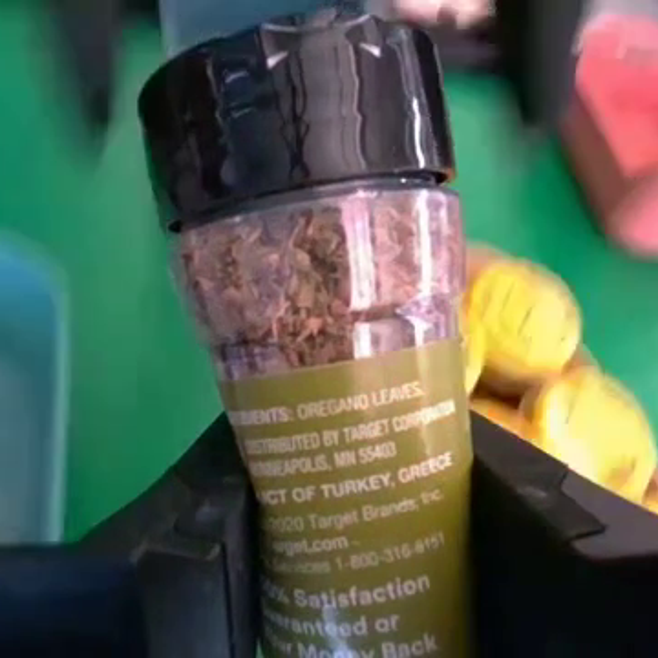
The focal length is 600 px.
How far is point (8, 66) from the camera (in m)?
0.416
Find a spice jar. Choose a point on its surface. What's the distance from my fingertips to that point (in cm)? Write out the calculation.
Where the fingertips would meet: pixel (339, 429), depth ≈ 10.9 cm
Spice jar: pixel (329, 329), depth ≈ 6.9 cm
Forward = object depth - fingertip depth = 6.9 - 10.9 = -4.0 cm
Right of the fingertips ≈ -0.5 cm
Down from the fingertips ≈ -1.8 cm
Total distance = √(forward² + right² + down²) = √((-4.0)² + (-0.5)² + (-1.8)²) = 4.4 cm
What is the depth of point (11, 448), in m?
0.267
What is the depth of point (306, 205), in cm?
6.8
